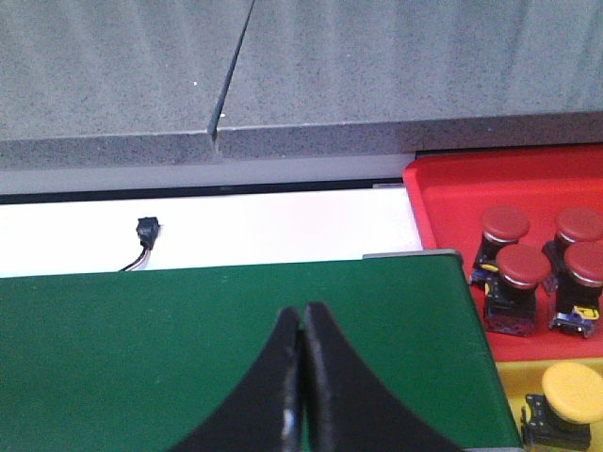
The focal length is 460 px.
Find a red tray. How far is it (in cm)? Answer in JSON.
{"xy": [541, 181], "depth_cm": 52.4}
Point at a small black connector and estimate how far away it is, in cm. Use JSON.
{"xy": [147, 230], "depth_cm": 50.2}
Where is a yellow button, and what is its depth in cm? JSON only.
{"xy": [572, 386], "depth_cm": 27.7}
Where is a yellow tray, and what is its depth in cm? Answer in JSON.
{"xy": [520, 376], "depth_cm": 34.1}
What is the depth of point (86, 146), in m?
0.507
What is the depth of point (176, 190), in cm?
57.0
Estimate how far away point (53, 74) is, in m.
0.619
